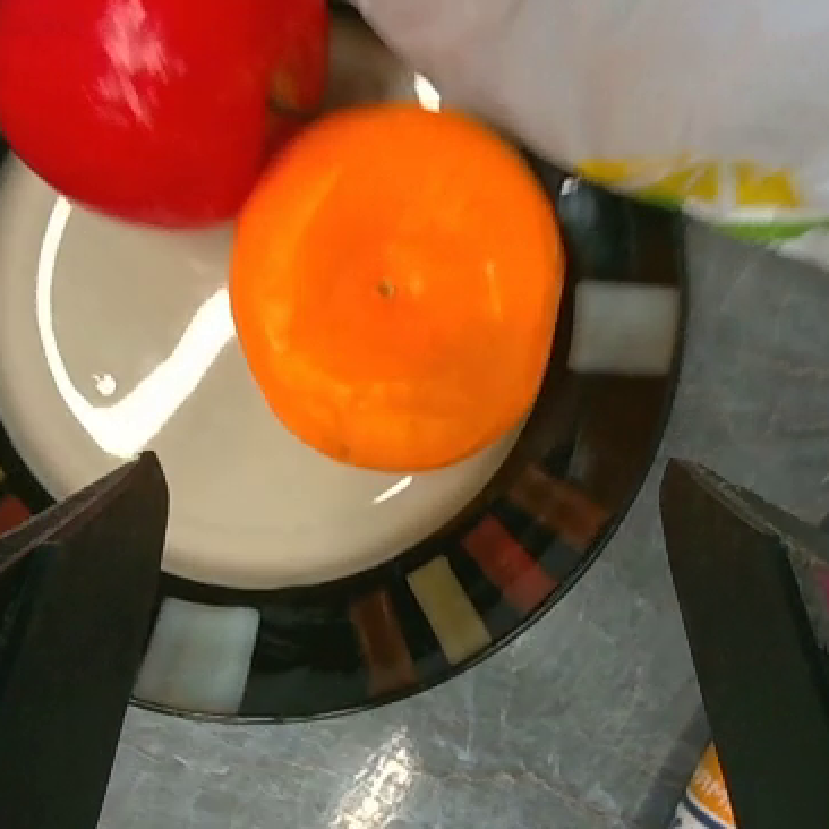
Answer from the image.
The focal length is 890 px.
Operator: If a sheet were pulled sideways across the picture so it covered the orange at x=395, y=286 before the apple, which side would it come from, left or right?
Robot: right
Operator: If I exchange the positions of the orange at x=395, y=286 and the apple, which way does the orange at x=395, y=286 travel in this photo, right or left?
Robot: left
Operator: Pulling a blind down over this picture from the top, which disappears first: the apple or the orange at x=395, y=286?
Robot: the apple
